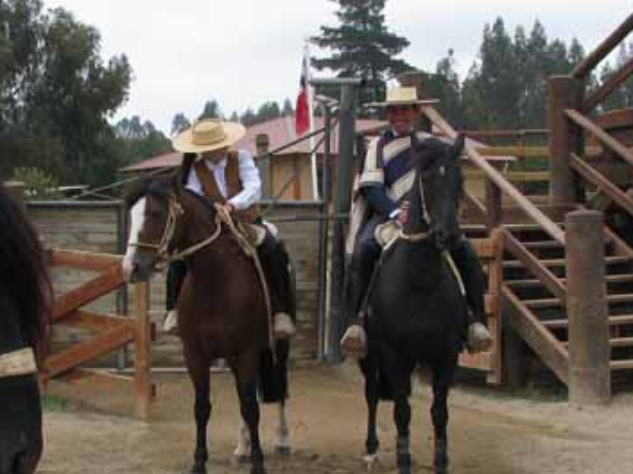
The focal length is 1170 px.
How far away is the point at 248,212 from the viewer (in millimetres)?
8338

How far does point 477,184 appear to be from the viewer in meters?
22.4

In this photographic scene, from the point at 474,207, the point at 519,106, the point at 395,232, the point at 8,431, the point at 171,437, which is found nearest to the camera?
the point at 8,431

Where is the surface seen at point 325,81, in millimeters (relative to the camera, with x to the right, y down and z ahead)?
(97, -1729, 13186)

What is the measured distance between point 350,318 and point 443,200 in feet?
4.40

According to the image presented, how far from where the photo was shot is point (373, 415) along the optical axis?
843 centimetres

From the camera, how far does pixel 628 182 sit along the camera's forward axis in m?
13.8

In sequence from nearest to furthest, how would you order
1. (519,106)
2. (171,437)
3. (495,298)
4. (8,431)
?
(8,431) < (171,437) < (495,298) < (519,106)

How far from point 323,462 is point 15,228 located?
6626mm

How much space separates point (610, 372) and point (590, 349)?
0.77 m

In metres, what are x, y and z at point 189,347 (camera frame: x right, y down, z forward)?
(-0.89, 0.77, 8.17)

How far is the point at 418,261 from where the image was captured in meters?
7.77

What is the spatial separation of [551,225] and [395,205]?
425cm

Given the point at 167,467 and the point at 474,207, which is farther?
the point at 474,207

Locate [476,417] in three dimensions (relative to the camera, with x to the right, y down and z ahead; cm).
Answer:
(143, 162, 1054)

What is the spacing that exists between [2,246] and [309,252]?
37.5ft

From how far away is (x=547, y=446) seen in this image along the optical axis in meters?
8.95

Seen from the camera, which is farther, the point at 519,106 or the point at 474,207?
the point at 519,106

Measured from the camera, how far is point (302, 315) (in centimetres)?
1362

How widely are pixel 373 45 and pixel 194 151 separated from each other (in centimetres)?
6642

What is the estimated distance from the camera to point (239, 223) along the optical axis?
8177 mm

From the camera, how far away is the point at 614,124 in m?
13.7

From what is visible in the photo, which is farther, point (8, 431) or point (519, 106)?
point (519, 106)
